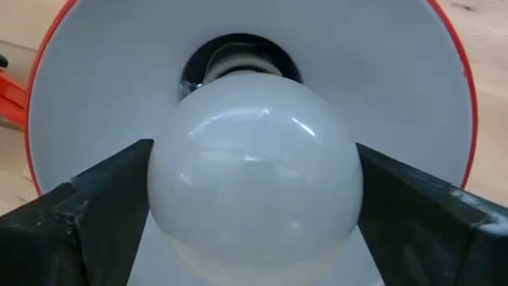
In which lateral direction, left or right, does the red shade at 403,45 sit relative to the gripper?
right

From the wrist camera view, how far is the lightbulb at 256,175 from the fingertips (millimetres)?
30 millimetres

